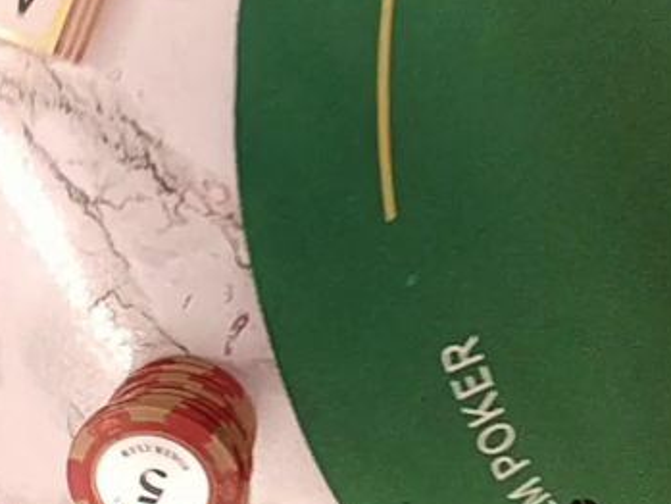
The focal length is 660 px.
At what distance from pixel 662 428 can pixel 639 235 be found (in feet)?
0.207

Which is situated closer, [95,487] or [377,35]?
[95,487]

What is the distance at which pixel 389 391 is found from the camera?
17.8cm

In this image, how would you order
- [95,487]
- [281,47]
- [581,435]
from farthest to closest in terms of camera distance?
[581,435] > [281,47] > [95,487]

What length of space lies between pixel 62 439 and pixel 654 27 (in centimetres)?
20.7

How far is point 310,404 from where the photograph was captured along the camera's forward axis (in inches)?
6.95

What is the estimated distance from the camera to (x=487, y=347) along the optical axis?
0.585 ft

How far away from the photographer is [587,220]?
0.175 m

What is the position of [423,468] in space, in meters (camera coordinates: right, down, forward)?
(0.026, 0.062, 0.182)

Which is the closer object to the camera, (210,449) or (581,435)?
(210,449)

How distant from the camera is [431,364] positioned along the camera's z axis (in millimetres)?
177

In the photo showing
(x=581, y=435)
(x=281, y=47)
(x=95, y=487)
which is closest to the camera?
(x=95, y=487)

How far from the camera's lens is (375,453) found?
18.0 centimetres

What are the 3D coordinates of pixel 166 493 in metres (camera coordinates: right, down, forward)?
(-0.037, 0.054, 0.137)

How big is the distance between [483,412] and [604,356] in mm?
40

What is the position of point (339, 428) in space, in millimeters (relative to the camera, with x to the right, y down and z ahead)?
(1, 48, 178)

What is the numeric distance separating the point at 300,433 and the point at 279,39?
10.6 centimetres

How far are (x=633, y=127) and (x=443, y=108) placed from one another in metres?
0.057

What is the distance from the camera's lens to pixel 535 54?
167mm

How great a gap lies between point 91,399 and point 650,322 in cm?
16.3

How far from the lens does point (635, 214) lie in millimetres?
176

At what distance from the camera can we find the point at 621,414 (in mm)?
186

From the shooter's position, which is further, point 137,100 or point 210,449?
point 137,100
